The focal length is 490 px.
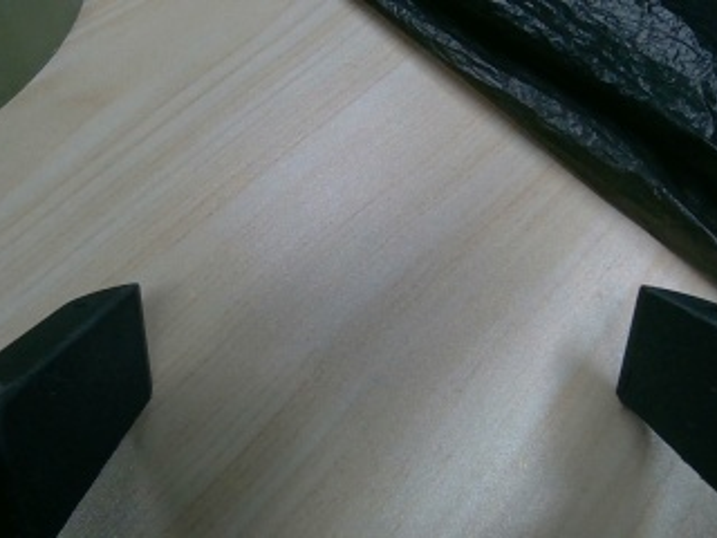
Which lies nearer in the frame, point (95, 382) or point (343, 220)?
point (95, 382)

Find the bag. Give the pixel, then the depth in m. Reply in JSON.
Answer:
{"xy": [673, 101], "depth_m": 0.126}

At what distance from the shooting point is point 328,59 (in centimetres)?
13.8

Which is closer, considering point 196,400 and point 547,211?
point 196,400

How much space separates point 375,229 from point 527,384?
0.153 ft

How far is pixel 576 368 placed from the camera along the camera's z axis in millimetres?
101

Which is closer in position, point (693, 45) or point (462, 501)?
point (462, 501)

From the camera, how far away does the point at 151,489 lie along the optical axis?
0.286 ft

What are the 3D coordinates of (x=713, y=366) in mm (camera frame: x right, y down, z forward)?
(50, 14, 70)

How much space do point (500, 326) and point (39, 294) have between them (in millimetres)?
100

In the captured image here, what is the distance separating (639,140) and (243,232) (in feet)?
0.336

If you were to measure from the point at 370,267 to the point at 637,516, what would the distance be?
6.8 cm

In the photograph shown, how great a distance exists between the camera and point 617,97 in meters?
0.128

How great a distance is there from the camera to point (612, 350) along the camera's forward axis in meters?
0.103

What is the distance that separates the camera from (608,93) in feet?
0.422

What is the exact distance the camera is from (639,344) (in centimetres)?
8.3

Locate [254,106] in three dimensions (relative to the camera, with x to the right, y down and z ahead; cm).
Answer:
(-2.8, -4.4, 12.9)

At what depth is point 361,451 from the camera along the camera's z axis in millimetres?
92
